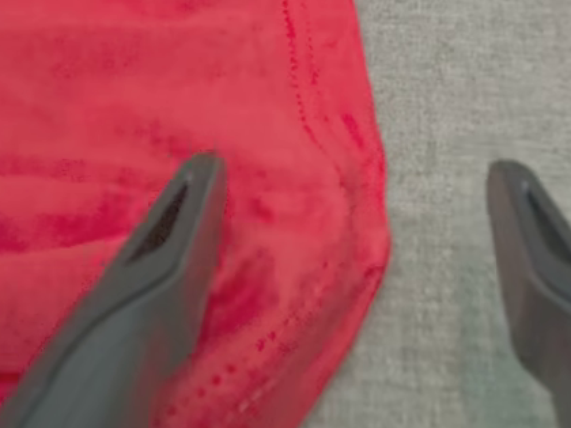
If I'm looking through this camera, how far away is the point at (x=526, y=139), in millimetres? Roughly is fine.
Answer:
127 mm
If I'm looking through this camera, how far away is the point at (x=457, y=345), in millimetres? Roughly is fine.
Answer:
106 mm
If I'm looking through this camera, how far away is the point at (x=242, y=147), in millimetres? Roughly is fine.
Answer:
120 mm
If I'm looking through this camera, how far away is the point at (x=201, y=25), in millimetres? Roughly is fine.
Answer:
133 mm
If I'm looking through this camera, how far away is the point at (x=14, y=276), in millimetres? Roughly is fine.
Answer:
106 mm
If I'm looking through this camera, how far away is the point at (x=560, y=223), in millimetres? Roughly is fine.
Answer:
88 mm
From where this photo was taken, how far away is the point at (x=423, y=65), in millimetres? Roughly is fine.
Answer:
140 mm
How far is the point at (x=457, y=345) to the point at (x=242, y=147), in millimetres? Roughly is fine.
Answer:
50 mm
